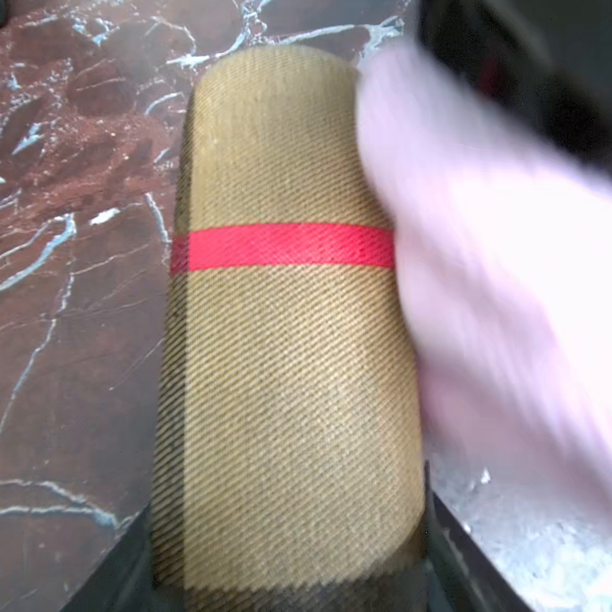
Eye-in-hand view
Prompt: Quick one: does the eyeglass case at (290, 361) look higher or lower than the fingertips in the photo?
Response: higher

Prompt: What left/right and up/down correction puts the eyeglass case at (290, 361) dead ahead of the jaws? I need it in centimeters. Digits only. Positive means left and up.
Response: (0.0, 4.2)

